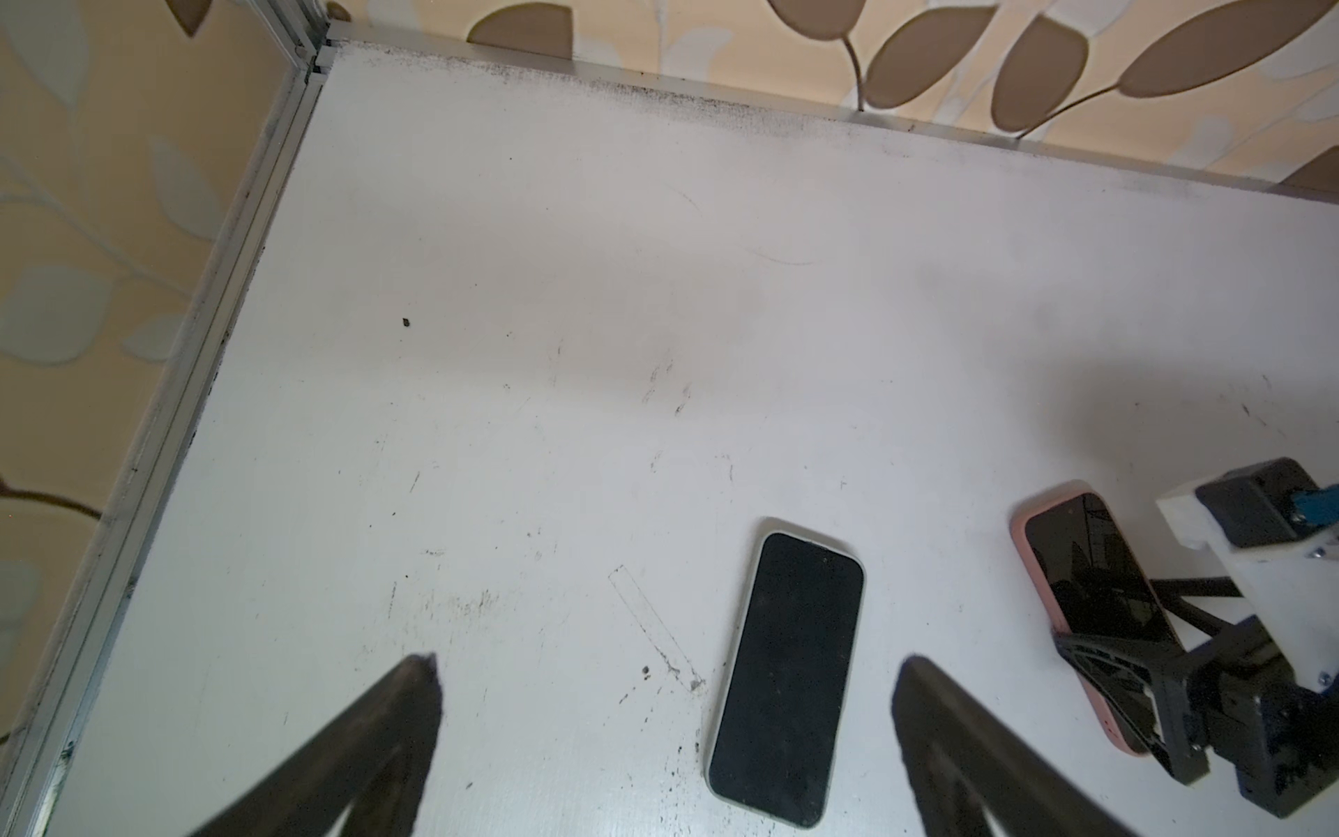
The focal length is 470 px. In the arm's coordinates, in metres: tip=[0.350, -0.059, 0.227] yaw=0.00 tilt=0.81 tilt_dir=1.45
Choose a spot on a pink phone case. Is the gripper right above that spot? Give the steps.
Pink phone case: pixel (1071, 489)
Where the gripper would land: (624, 620)
Error right in the image ≈ 0.329 m
Error up in the image ≈ 0.082 m
Image right, in the arm's axes = (cos(yaw), sin(yaw)) = (cos(0.00), sin(0.00)) = (1.000, 0.000)
Image up, in the arm's axes = (-sin(yaw), cos(yaw)) = (0.000, 1.000)
Move = error right × image right + error up × image up = 0.329 × (1.000, 0.000) + 0.082 × (0.000, 1.000) = (0.329, 0.082) m
Goal = tip + move = (0.350, -0.059) + (0.329, 0.082) = (0.679, 0.023) m
Distance to move = √(0.329² + 0.082²) = 0.339 m
Lined up (within 0.02 m)? 0.339 ≥ 0.02, so no
